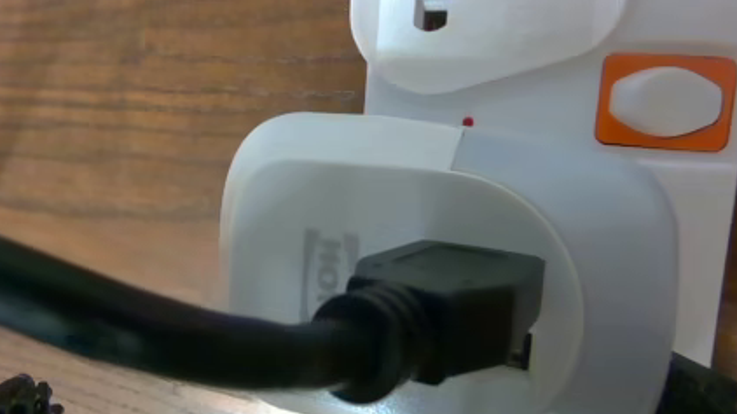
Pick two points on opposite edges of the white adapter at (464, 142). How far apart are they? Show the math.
Physical size ≈ 7.5 cm
Edge pixels: (287, 116), (734, 183)
Size in the image = √((734 - 287)² + (183 - 116)²) = 452 px
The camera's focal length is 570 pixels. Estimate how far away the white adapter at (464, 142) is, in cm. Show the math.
Distance from the camera = focal length × physical size / size in the image = 570 × 7.5 / 452 = 9.5 cm
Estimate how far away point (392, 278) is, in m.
0.050
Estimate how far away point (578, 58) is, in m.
0.095
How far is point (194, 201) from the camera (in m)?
0.163
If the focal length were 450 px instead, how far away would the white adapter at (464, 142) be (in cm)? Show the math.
Distance from the camera = focal length × physical size / size in the image = 450 × 7.5 / 452 = 7.5 cm
